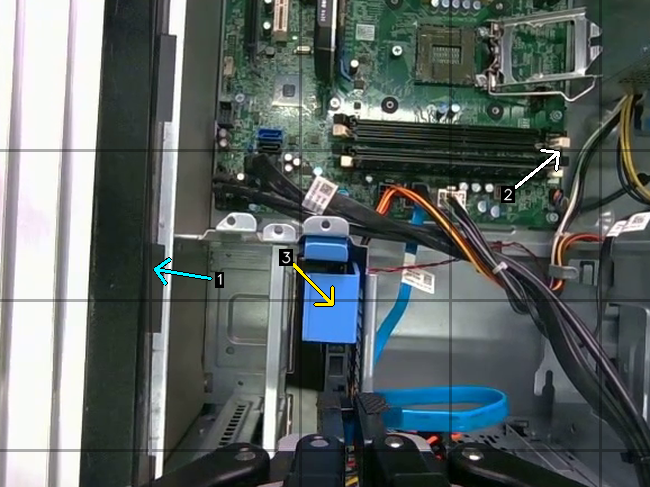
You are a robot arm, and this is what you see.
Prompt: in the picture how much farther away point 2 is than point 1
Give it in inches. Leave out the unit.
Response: 5.6

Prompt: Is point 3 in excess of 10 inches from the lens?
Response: No.

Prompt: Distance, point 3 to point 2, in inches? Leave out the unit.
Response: 8.7

